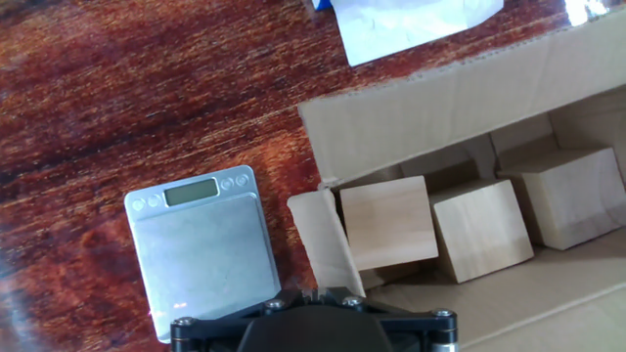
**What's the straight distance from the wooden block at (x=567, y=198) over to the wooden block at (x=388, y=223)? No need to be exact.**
13 cm

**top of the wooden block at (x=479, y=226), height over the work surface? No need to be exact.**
6 cm

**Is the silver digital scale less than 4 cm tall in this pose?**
Yep

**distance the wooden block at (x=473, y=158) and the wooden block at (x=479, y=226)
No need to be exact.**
8 cm

